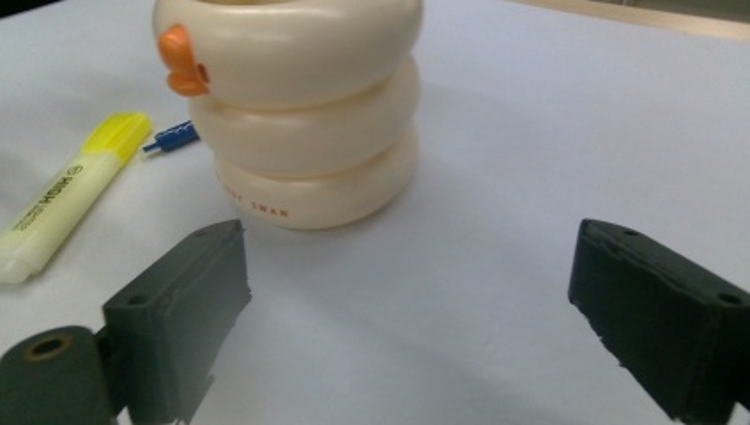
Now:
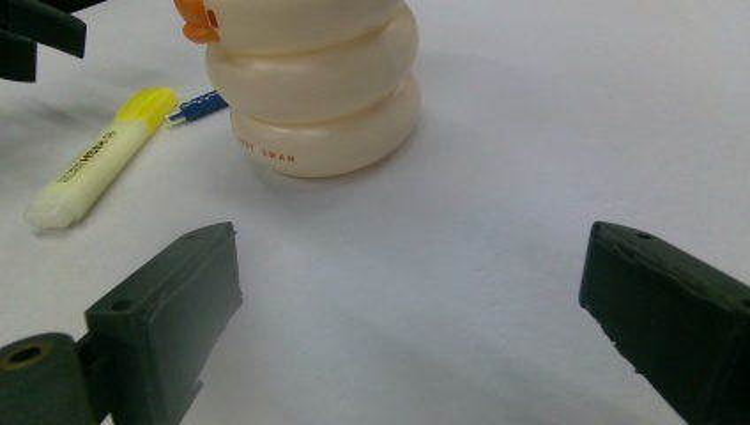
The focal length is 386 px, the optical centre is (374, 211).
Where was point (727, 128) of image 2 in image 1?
[719, 184]
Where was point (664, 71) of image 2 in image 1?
[654, 117]
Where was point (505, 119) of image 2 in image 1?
[502, 165]
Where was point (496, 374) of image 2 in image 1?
out of view
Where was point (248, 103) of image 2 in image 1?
[237, 155]
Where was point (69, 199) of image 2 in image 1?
[27, 250]
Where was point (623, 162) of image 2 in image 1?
[623, 218]
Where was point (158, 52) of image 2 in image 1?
[128, 66]
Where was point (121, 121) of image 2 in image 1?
[88, 153]
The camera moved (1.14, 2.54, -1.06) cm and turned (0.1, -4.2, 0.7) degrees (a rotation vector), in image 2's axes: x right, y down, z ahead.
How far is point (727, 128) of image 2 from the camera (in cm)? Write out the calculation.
In image 1: (719, 184)
Lens distortion: small
Without the rotation = (719, 184) rotated by (-0.1, 4.2, -0.7) degrees = (773, 178)
Disparity in y = 178 - 128 = 50 px
Pixels from centre = 178 - 211 = -33 px
Depth = (focal length * move down - pixels from centre * move ahead) / disparity = (386 * 2.54 - (-33) * (-1.06)) / 50 = (980.44 - 34.98) / 50 = 945.46 / 50 = 18.9 cm
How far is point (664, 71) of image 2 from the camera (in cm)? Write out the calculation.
In image 1: (654, 117)
Lens distortion: small
Without the rotation = (654, 117) rotated by (-0.1, 4.2, -0.7) degrees = (698, 108)
Disparity in y = 108 - 71 = 37 px
Pixels from centre = 108 - 211 = -103 px
Depth = (focal length * move down - pixels from centre * move ahead) / disparity = (386 * 2.54 - (-103) * (-1.06)) / 37 = (980.44 - 109.18) / 37 = 871.26 / 37 = 23.5 cm
